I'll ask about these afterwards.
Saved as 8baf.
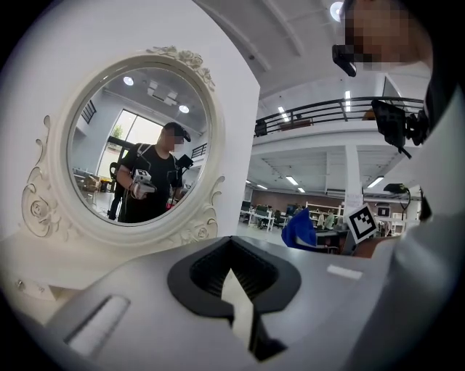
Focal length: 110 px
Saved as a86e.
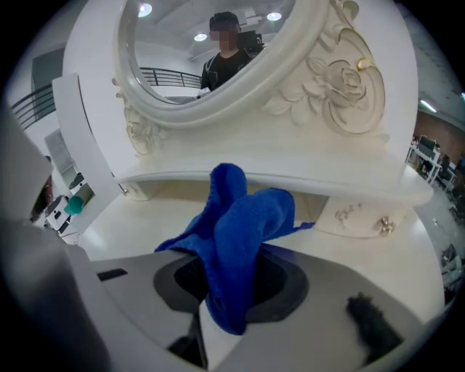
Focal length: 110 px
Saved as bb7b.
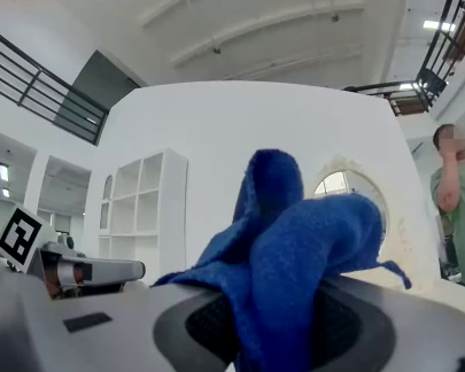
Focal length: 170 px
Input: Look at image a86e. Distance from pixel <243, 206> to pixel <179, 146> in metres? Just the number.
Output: 0.25
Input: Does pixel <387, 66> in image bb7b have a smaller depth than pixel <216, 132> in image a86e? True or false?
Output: False
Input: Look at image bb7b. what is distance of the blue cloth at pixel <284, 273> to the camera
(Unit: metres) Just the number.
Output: 0.07
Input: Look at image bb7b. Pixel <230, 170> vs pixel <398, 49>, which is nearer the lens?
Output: pixel <230, 170>
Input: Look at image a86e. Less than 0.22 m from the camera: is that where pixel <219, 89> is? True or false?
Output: True
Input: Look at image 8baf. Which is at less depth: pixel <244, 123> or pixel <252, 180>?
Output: pixel <244, 123>
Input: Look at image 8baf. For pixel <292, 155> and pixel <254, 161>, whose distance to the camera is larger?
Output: pixel <254, 161>
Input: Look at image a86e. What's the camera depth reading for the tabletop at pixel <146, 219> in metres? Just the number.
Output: 0.21
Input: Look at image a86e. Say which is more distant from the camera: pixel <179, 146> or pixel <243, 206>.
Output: pixel <179, 146>
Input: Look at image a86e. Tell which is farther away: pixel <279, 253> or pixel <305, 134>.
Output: pixel <305, 134>
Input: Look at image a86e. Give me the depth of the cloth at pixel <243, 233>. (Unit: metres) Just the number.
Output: 0.07
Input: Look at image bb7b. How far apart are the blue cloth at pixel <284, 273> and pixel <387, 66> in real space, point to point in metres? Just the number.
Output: 5.50
